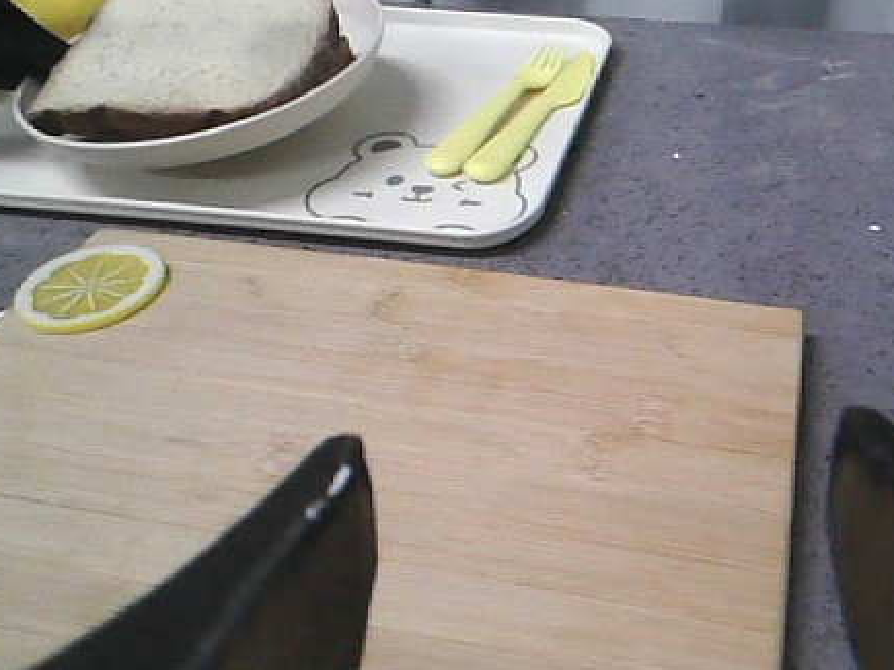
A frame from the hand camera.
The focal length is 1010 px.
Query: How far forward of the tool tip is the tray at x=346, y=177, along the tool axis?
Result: Roughly 0.413m.
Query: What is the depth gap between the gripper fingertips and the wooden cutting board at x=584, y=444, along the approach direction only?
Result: Roughly 0.208m.
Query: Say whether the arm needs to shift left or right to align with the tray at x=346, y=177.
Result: Left.
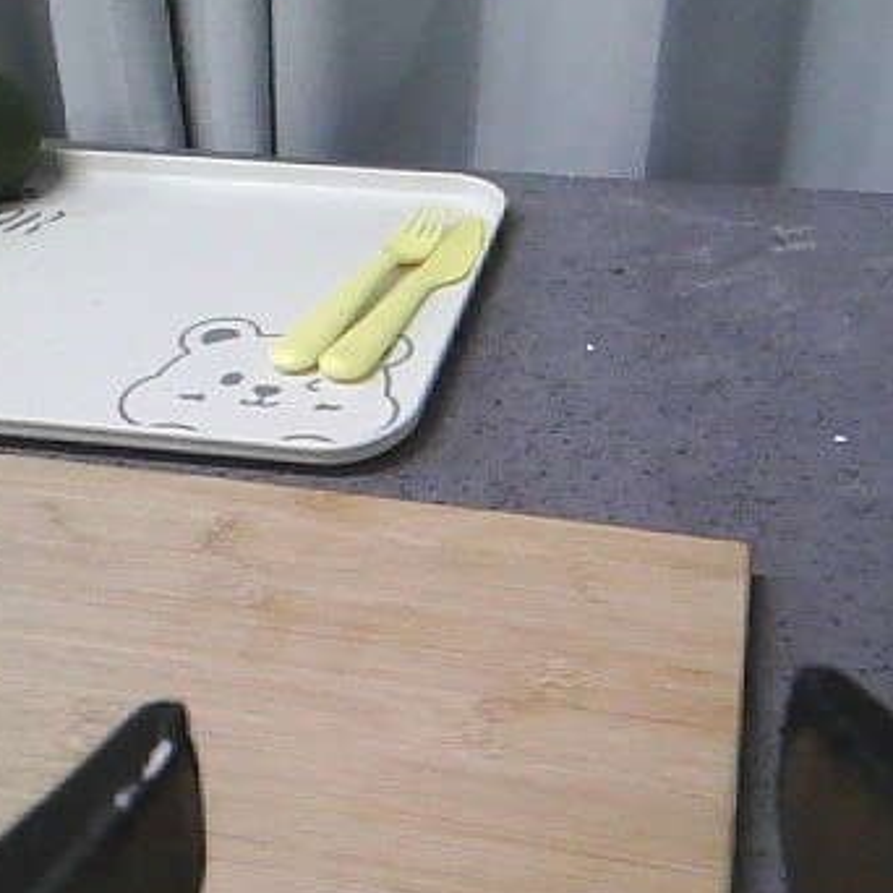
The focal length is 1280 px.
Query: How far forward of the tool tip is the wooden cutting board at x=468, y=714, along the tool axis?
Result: Roughly 0.209m.
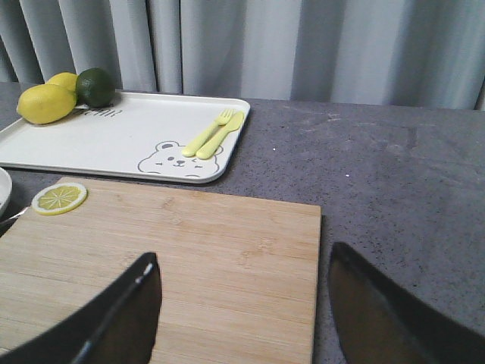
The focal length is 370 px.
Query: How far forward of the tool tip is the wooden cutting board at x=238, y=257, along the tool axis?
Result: Roughly 0.207m.
